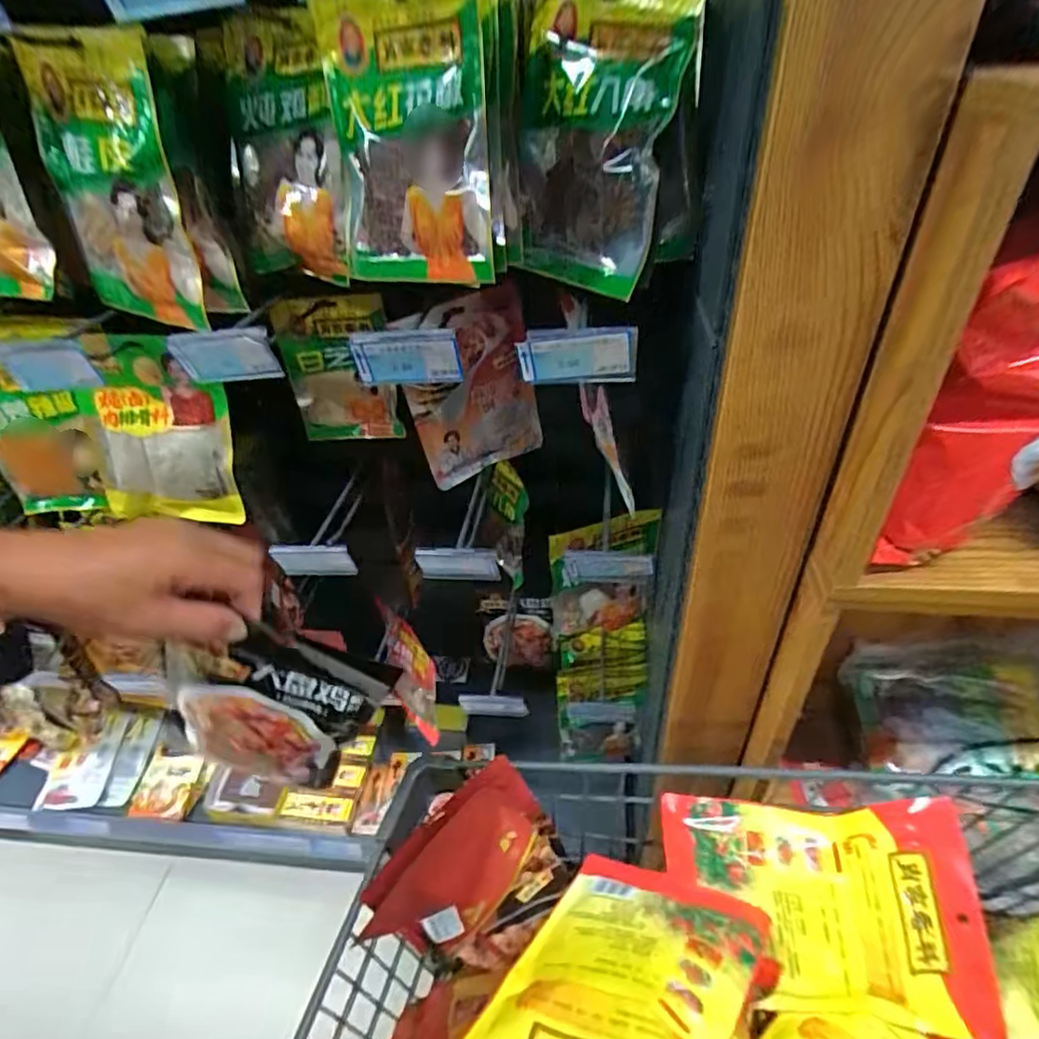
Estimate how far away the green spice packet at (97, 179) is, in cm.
49.7
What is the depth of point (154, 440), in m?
0.634
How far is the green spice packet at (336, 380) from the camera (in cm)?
70.8
